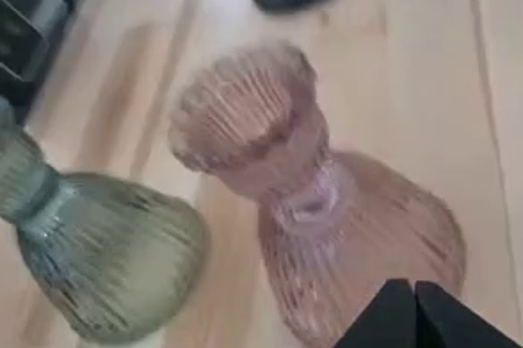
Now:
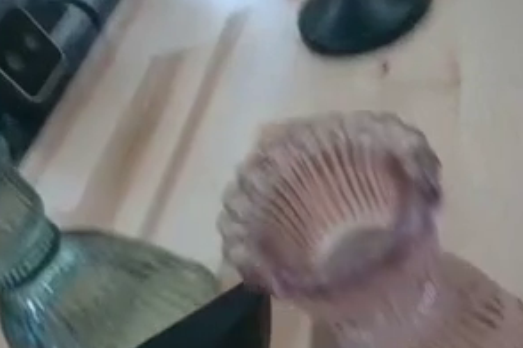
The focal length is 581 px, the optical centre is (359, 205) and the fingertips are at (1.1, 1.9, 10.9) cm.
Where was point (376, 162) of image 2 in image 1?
[276, 78]
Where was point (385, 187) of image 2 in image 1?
[283, 95]
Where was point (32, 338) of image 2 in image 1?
[46, 258]
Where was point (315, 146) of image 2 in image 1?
[235, 72]
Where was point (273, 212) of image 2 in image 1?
[208, 122]
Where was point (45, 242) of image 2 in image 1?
[49, 181]
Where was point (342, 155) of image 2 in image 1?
[254, 76]
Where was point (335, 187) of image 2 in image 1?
[252, 101]
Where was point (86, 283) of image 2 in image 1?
[88, 211]
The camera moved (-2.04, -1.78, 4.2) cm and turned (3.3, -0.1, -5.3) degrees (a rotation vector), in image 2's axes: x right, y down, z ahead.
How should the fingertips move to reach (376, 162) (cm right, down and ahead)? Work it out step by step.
Match in image 1: (276, 78)
Lens distortion: small
Corrected for the turn = (276, 78) rotated by (-3.3, 0.1, 5.3) degrees = (288, 106)
Parallax in x = 288 - 376 = -88 px
Pixels from centre = 288 - 359 = -71 px
Depth = (focal length * move right - pixels from centre * move ahead) / parallax = (581 * (-2.04) - (-71) * 4.2) / (-88) = (-1185.24 - (-298.2)) / (-88) = -887.04 / (-88) = 10.1 cm
Right of the camera = (x - centre x) * depth / focal length = (376 - 359) * 10.1 / 581 = 0.3 cm
Down from the camera = (y - centre y) * depth / focal length = (162 - 205) * 10.1 / 581 = -0.7 cm
From the fingertips = (right, down, depth) - fingertips = (0.3, -0.7, 10.1) - (1.1, 1.9, 10.9) = (-0.8, -2.6, -0.8) cm
Between the fingers? no
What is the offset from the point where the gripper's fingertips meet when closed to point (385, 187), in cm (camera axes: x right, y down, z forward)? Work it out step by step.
Match in image 1: (283, 95)
Lens distortion: small
Corrected for the turn = (283, 95) rotated by (-3.3, 0.1, 5.3) degrees = (294, 123)
Parallax in x = 294 - 385 = -91 px
Pixels from centre = 294 - 359 = -65 px
Depth = (focal length * move right - pixels from centre * move ahead) / parallax = (581 * (-2.04) - (-65) * 4.2) / (-91) = (-1185.24 - (-273)) / (-91) = -912.24 / (-91) = 10.0 cm
Right of the camera = (x - centre x) * depth / focal length = (385 - 359) * 10.0 / 581 = 0.4 cm
Down from the camera = (y - centre y) * depth / focal length = (187 - 205) * 10.0 / 581 = -0.3 cm
From the fingertips = (right, down, depth) - fingertips = (0.4, -0.3, 10.0) - (1.1, 1.9, 10.9) = (-0.7, -2.2, -0.9) cm
Between the fingers? no
